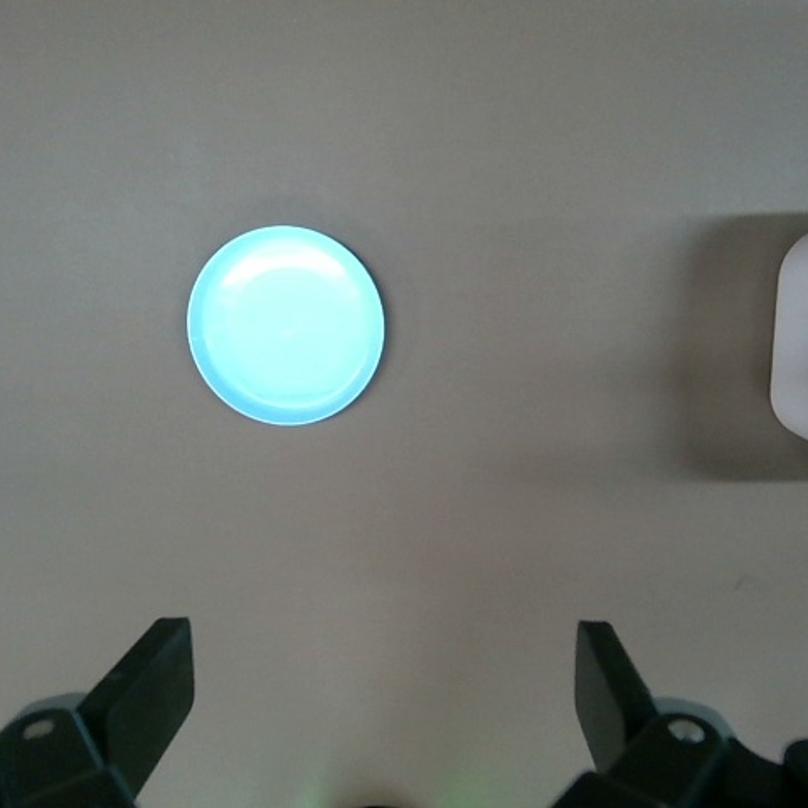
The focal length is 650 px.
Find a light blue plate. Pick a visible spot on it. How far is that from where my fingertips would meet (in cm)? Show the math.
Where the fingertips would meet: pixel (383, 657), depth: about 16.4 cm
Light blue plate: pixel (287, 320), depth: about 61.9 cm
Forward = object depth - fingertip depth = 61.9 - 16.4 = 45.5 cm
Right of the fingertips: about -12.0 cm
Down from the fingertips: about -14.8 cm
Straight-line distance = sqrt(forward^2 + right^2 + down^2) = sqrt(45.5^2 + (-12.0)^2 + (-14.8)^2) = 49.3 cm
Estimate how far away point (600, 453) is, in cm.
64.3
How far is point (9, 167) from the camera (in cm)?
60.2
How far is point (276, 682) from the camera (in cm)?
69.4
